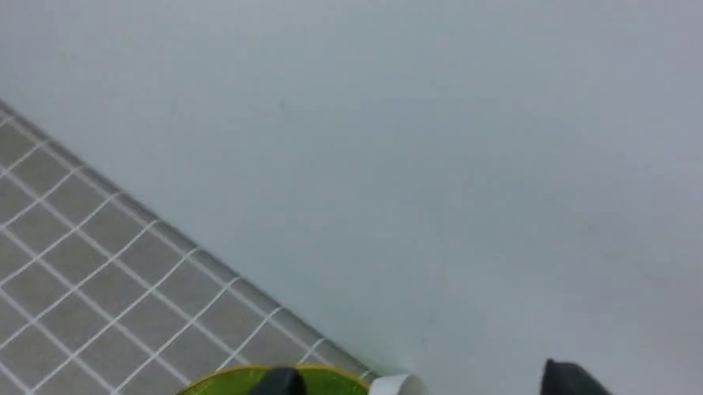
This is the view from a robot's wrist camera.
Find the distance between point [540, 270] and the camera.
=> roughly 13.9 inches
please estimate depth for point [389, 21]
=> roughly 11.9 inches
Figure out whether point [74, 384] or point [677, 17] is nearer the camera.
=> point [677, 17]
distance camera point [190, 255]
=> roughly 25.4 inches
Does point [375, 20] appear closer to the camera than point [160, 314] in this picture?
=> yes
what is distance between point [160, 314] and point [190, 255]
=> roughly 2.5 inches
